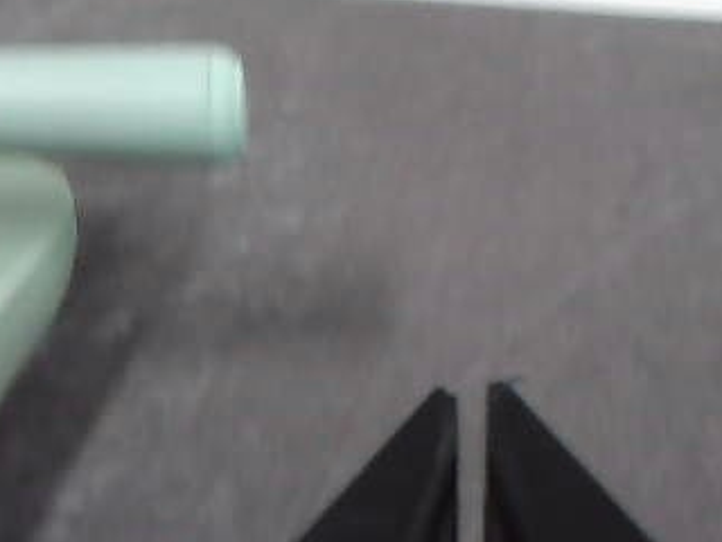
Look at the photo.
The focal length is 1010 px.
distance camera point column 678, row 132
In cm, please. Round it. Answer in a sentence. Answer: The depth of point column 678, row 132 is 54cm.
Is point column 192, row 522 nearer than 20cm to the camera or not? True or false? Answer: false
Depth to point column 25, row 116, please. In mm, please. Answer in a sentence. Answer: Relative to the camera, point column 25, row 116 sits at a depth of 271mm.
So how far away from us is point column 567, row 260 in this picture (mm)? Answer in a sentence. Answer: From where the picture was taken, point column 567, row 260 is about 425mm away.
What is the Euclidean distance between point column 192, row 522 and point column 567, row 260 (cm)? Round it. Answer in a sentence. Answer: The direct distance between point column 192, row 522 and point column 567, row 260 works out to 19cm.
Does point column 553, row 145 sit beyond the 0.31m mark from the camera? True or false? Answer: true
